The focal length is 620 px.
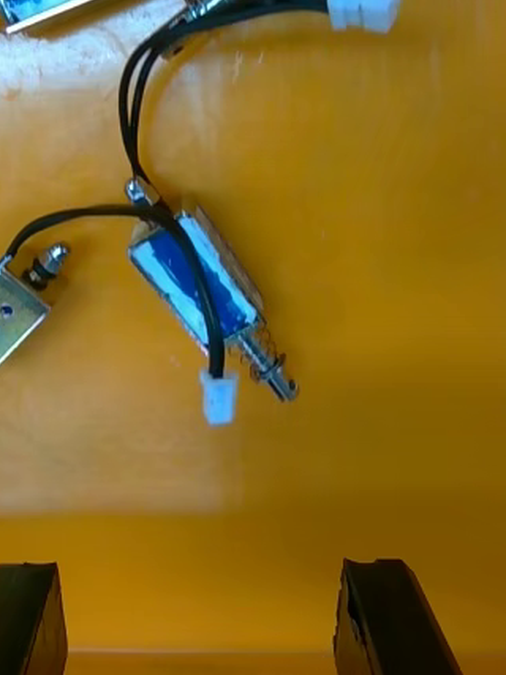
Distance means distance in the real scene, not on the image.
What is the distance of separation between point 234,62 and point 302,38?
14 millimetres

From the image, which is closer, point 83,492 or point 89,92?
point 89,92

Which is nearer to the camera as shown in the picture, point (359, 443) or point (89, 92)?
point (89, 92)

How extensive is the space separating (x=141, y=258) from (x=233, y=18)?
0.160ft

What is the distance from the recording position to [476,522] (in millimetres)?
166

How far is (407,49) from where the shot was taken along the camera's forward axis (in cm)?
11.9

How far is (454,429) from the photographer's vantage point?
0.508 feet

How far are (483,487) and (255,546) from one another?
0.060 meters

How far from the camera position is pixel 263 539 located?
17.0 cm

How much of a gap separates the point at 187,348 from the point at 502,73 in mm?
88

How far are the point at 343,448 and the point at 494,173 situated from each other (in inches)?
2.86

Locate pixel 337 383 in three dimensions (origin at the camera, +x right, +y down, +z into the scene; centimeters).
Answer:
(2.0, 1.1, 15.0)

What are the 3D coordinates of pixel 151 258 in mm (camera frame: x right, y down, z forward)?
(-20, -16, 122)

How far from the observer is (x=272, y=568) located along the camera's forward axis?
0.174 meters

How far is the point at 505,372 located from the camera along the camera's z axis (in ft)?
0.486

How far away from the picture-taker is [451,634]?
0.182m

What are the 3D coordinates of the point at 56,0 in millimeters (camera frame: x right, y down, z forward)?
(-35, -61, 105)

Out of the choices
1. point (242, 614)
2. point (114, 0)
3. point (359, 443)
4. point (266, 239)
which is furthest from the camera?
point (242, 614)

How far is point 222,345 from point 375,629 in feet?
0.199

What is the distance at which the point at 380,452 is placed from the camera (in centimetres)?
15.8

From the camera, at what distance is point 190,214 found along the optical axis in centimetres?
11.9

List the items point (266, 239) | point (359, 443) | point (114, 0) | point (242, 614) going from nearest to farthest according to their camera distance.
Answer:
point (114, 0) < point (266, 239) < point (359, 443) < point (242, 614)

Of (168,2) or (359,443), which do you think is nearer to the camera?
(168,2)
